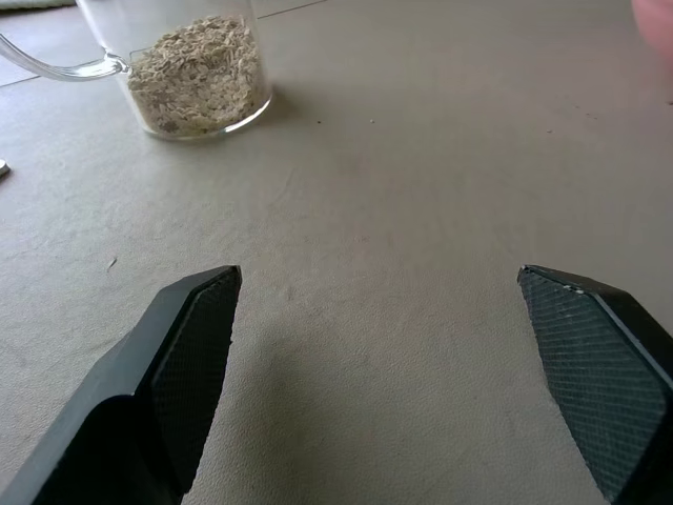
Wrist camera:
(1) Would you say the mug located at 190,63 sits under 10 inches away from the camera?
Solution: yes
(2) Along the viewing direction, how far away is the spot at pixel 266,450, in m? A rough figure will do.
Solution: 0.09 metres
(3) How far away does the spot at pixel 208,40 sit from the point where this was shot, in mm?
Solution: 166 millimetres
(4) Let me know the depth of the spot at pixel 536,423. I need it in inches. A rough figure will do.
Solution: 4 inches
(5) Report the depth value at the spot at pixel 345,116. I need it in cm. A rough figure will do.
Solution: 18 centimetres
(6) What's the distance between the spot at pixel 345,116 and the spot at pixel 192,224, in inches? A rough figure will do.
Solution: 3 inches
